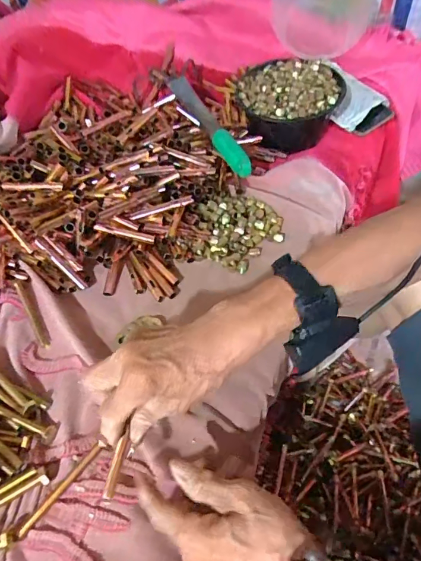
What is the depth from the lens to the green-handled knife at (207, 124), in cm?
61.9
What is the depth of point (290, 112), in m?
0.625
